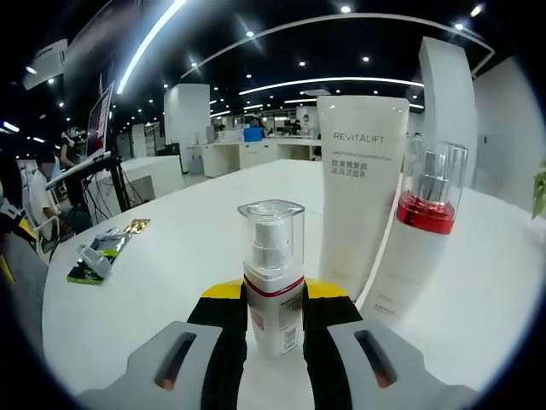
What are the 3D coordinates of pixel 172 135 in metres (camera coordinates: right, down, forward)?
(-2.651, -1.737, 3.959)

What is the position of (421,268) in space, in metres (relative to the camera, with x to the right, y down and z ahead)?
(0.081, 0.036, 0.069)

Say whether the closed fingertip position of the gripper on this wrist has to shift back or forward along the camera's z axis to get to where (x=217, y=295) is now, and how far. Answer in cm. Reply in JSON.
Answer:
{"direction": "back", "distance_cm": 4.4}

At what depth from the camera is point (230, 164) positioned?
3.753 metres

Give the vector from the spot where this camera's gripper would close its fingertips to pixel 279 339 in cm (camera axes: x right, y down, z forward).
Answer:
(-0.8, 3.5, -3.4)

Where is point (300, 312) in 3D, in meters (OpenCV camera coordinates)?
(0.016, 0.068, 0.096)

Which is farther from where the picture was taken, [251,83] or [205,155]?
[251,83]

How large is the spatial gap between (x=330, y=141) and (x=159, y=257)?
280mm

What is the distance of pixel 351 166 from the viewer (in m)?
0.098

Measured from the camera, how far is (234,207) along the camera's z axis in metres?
0.402

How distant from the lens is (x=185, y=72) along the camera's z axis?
10.315 feet

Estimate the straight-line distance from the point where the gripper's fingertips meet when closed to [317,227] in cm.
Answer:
19.1

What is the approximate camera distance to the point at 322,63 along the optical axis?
324.5 cm

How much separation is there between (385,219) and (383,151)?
3.9 centimetres

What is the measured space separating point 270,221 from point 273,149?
264.3cm

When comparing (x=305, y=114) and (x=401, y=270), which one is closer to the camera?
(x=401, y=270)

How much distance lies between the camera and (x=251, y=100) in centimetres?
508.9

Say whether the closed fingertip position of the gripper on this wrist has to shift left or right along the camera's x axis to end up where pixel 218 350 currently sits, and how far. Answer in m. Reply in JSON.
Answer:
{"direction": "left", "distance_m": 0.031}

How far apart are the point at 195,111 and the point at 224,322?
5122 millimetres

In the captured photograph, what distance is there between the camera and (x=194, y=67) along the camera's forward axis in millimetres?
2974

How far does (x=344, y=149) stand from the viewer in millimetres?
99

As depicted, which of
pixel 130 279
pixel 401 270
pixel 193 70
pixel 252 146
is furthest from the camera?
pixel 193 70

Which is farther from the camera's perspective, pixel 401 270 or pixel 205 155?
pixel 205 155

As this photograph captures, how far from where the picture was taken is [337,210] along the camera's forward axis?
111 millimetres

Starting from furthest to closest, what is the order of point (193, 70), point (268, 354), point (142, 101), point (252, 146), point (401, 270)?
point (142, 101) > point (193, 70) > point (252, 146) > point (268, 354) > point (401, 270)

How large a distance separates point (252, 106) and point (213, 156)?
2.784 metres

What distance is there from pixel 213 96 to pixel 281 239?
6.039 metres
